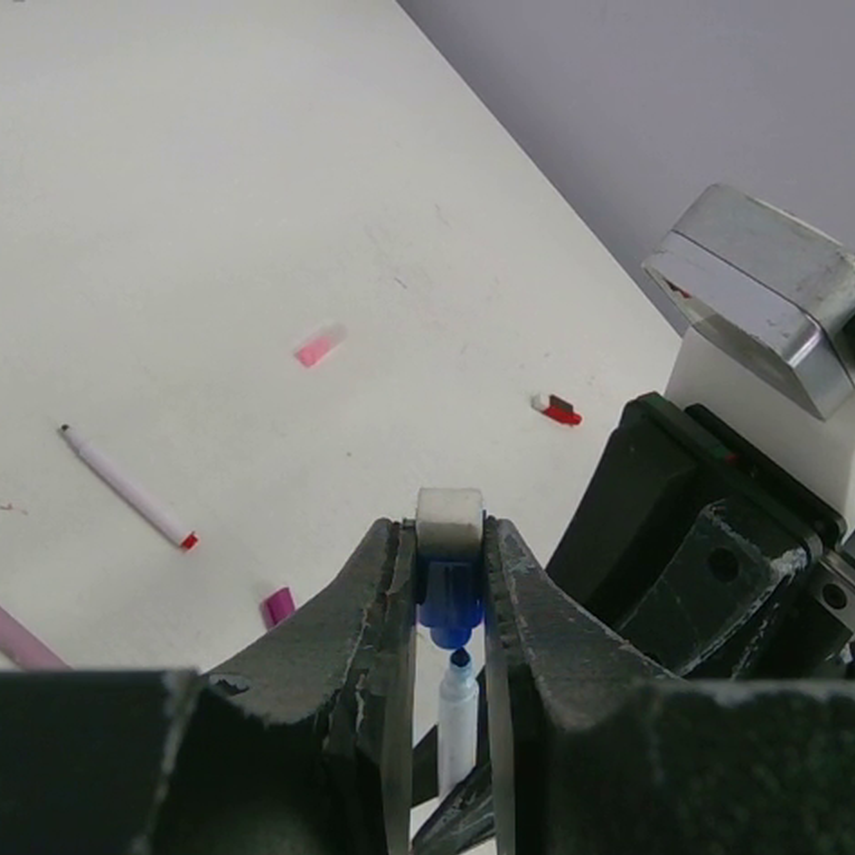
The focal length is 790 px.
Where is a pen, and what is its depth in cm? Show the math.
Location: (102, 465)
Edge pixels: (60, 430), (193, 547)
Size in pixels = sqrt((193 - 60)^2 + (547 - 430)^2) = 177 px
True size ≈ 8.6 cm
Depth = focal length * true size / size in pixels = 790 * 8.6 / 177 = 38.4 cm
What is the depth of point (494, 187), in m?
0.73
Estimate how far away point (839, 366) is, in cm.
15.4
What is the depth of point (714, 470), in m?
0.18
